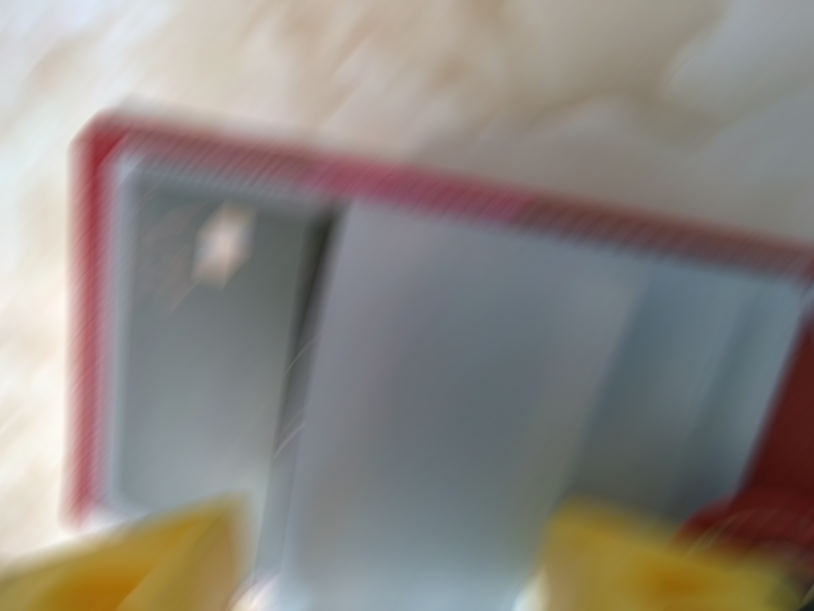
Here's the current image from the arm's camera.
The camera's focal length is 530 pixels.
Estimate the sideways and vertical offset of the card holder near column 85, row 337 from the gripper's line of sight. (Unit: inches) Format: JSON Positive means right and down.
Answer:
{"right_in": -3.0, "down_in": -0.5}
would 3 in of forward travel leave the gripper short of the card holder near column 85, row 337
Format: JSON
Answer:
{"estimate": false}
